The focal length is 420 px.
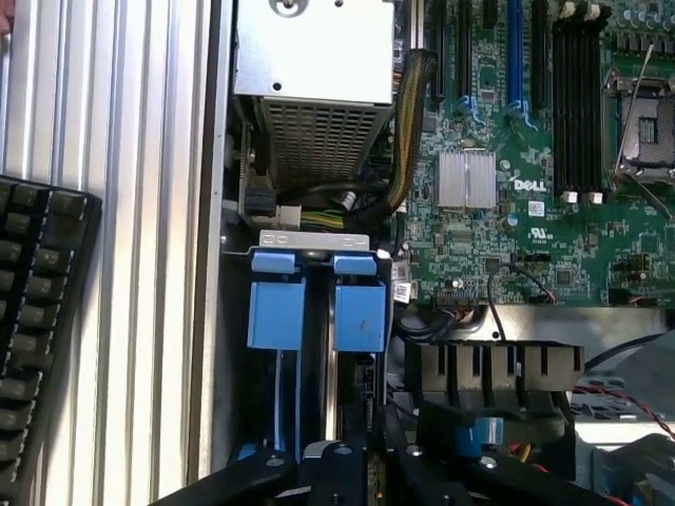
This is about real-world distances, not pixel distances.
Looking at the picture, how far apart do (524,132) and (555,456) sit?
0.229 meters

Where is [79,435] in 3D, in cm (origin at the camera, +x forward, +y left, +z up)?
(30.2, 18.9, -13.1)

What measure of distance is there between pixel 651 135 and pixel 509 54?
0.435 ft

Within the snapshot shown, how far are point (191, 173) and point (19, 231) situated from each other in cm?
11.9

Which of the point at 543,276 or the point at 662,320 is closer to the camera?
the point at 543,276

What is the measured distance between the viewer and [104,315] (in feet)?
1.011

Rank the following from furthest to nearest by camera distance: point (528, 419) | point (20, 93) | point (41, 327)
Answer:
point (20, 93), point (41, 327), point (528, 419)

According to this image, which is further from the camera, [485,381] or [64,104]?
[64,104]

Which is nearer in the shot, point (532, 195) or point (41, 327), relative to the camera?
point (41, 327)

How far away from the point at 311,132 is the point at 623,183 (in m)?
0.271

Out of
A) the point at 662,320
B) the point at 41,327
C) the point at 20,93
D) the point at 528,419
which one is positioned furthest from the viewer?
the point at 662,320

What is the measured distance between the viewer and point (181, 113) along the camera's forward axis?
0.323m

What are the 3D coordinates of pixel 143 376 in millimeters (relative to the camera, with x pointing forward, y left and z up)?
(310, 145, -89)

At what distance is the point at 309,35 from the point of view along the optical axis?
16.1 cm

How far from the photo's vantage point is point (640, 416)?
24.0cm

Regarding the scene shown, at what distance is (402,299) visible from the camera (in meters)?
0.247

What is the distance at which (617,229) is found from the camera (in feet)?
1.058

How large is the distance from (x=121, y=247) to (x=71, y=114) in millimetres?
109

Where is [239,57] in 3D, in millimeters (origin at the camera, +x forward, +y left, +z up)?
(158, 37, 77)

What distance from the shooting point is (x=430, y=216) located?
30.9 centimetres

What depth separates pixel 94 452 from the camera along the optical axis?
303mm

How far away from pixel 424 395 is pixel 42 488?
0.284 meters

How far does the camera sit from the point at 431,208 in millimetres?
309
